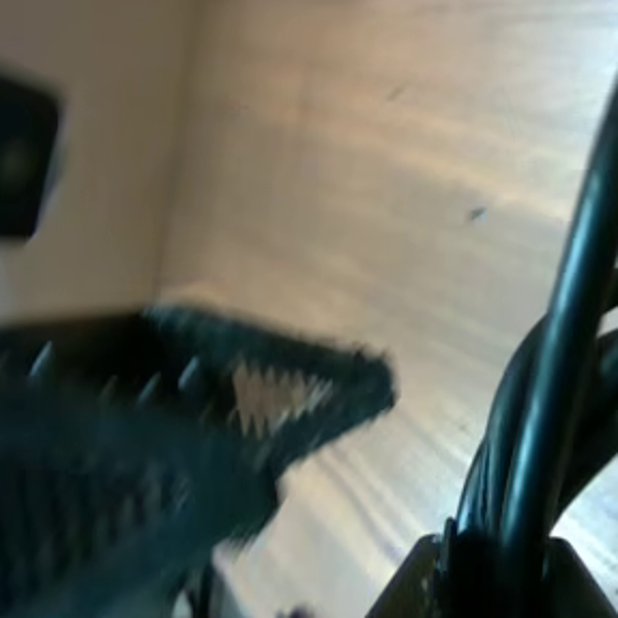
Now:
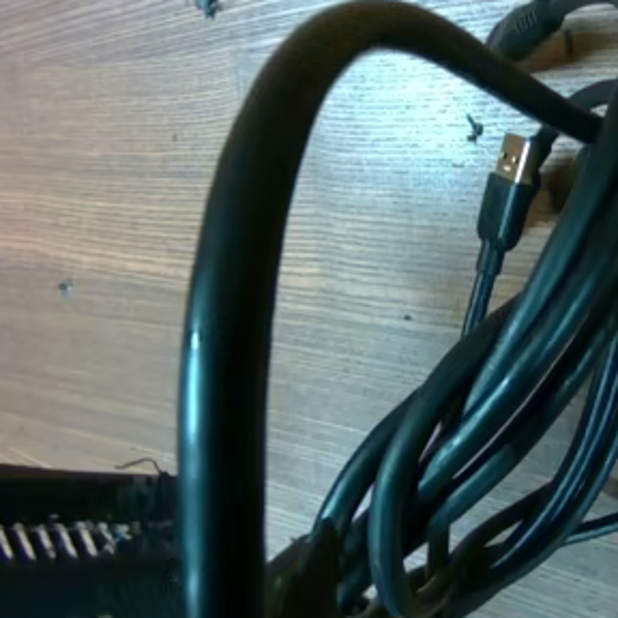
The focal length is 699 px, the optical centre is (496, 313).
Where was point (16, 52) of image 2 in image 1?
[506, 4]
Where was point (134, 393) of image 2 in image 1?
[510, 326]
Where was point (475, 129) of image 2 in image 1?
out of view
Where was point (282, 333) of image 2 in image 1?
out of view
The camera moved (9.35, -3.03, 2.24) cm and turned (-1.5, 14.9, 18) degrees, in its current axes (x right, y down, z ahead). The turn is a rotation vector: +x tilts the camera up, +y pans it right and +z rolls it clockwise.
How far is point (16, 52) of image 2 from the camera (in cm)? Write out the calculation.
In image 1: (506, 4)
Lens distortion: too large to triangulate
Depth ≈ 34.7 cm
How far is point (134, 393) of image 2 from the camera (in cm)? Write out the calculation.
In image 1: (510, 326)
Lens distortion: small
Without the rotation = (510, 326) rotated by (1.5, -14.9, -18) degrees = (329, 332)
Parallax in x = 329 - 134 = 195 px
Pixels from centre = 329 - 496 = -167 px
Depth = (focal length × move right - pixels from centre × move ahead) / parallax = (699 × 9.35 - (-167) × 2.24) / 195 = (6535.65 - (-374.08)) / 195 = 6909.73 / 195 = 35.4 cm
